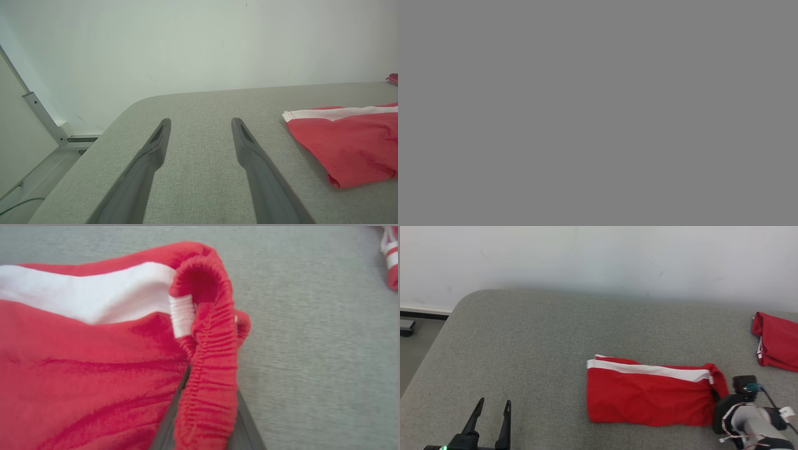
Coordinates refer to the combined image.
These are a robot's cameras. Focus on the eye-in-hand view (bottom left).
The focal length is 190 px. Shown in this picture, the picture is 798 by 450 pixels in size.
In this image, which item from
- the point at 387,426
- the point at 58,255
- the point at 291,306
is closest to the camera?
the point at 387,426

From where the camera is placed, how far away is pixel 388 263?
0.136m

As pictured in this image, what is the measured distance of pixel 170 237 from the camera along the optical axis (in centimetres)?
17.8

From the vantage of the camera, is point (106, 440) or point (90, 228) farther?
point (90, 228)

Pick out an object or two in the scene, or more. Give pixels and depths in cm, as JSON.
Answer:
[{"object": "waistband", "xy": [207, 361], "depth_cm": 7.8}]

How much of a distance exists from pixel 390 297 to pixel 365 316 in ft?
0.105

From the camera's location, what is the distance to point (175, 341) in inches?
4.47

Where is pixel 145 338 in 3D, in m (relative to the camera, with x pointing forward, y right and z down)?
(0.118, -0.032, 0.000)

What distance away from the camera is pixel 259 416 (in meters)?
0.094

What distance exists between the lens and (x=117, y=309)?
12.2cm

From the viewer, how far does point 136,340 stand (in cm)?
11.8

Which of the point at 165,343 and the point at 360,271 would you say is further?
the point at 360,271

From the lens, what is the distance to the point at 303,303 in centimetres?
12.9

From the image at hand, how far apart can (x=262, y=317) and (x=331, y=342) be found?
0.046 m

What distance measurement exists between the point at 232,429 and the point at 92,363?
0.300ft

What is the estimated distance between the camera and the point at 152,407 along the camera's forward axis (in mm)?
99

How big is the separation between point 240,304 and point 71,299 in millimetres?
112

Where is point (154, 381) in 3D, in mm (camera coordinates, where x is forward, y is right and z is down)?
(106, -25, 24)
